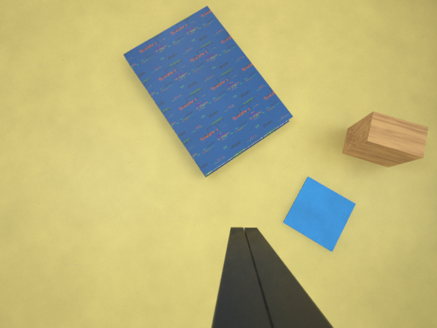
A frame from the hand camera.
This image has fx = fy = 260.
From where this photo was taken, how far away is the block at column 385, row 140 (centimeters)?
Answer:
30.6 cm
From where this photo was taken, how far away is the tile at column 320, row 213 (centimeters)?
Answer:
34.7 cm
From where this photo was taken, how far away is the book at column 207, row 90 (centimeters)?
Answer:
36.4 cm
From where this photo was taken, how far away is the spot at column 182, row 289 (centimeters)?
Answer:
33.1 cm
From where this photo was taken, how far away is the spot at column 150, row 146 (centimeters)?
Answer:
36.8 cm
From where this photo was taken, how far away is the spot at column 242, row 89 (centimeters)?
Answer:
36.5 cm
